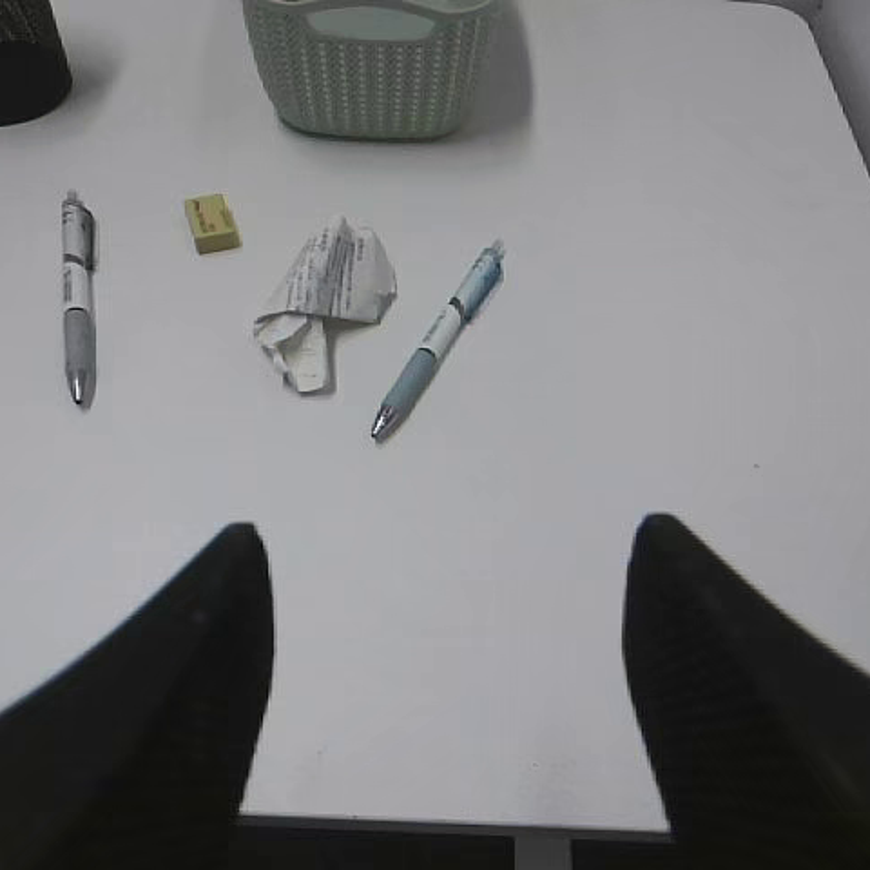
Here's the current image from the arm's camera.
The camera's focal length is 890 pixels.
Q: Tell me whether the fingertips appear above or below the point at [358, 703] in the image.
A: The fingertips appear above the point at [358, 703] in the image.
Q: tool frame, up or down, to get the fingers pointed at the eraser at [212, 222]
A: It's down in the gripper's frame.
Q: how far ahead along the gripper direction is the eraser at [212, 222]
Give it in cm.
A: It's 37.2 centimetres.
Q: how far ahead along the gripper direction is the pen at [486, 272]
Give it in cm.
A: It's 35.2 centimetres.
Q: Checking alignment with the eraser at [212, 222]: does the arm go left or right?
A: That's left.
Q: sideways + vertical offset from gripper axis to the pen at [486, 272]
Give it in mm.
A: Go 23 millimetres to the right and 58 millimetres down.
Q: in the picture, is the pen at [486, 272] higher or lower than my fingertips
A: In the picture, the pen at [486, 272] appears higher than the fingertips.
